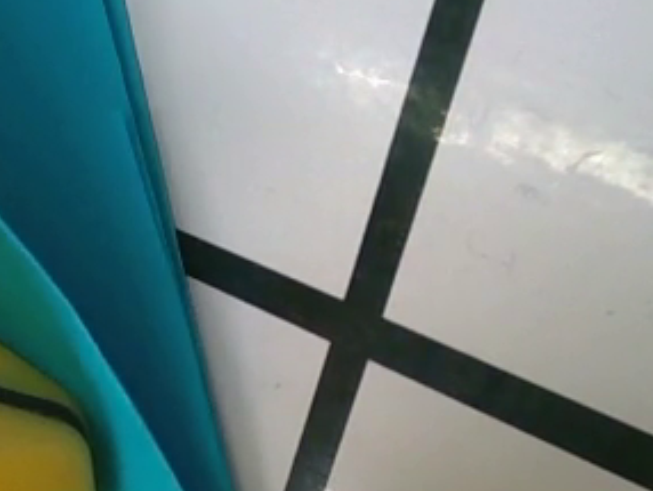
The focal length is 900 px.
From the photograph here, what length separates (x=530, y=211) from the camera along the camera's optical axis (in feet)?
0.24

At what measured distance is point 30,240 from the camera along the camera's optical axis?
0.296 ft

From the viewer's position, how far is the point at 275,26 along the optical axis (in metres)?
0.08

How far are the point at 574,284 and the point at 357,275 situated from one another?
0.02 metres

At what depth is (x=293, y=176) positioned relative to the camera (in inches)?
3.27

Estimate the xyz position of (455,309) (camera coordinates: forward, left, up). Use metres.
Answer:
(0.076, -0.010, -0.005)

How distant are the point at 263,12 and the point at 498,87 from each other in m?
0.02

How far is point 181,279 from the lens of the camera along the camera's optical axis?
0.288 ft

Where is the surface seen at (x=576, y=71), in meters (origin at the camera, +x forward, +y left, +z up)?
(0.071, -0.018, 0.012)

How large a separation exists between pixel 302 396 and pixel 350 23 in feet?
0.11

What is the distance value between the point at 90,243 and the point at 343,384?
2.9 cm

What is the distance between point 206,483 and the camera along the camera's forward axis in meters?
0.09

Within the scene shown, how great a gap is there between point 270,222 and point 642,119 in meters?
0.03

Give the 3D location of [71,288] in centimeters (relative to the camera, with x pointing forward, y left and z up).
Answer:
(9.0, 2.6, -0.4)

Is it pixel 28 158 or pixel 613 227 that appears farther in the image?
pixel 28 158

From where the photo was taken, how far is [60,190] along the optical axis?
0.09 meters

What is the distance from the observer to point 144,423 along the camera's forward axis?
0.279ft

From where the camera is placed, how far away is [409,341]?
78mm
